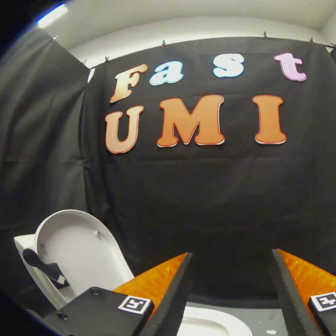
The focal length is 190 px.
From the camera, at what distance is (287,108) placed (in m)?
0.87

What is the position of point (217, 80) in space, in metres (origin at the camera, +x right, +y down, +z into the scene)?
(0.268, -0.655, 1.067)

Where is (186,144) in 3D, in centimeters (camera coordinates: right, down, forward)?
(9.8, -15.4, 107.3)

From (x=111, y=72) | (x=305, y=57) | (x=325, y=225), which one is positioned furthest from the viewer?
(x=111, y=72)

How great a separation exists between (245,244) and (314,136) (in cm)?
78.8

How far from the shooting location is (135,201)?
3.833ft

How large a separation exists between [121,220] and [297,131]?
4.130 ft

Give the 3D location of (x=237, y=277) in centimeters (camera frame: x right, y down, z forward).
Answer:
(34.1, 71.1, 84.2)

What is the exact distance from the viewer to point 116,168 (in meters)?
1.27

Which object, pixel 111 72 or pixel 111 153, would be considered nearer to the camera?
pixel 111 153

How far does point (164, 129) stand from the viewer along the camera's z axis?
1148mm

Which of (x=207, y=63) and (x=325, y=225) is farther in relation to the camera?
(x=207, y=63)

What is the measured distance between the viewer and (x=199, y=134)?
104.9 cm

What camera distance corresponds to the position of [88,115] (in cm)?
146.6

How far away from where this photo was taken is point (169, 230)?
1043 mm

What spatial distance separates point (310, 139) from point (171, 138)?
2.653 feet

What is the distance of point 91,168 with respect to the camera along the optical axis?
4.486 ft

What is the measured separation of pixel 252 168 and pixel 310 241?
0.58 metres

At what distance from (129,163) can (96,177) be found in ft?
1.08

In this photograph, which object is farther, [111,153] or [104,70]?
[104,70]

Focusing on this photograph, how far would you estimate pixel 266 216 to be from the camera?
837 millimetres

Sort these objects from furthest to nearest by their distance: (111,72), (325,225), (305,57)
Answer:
1. (111,72)
2. (305,57)
3. (325,225)

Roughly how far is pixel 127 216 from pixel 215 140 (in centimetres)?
77.2
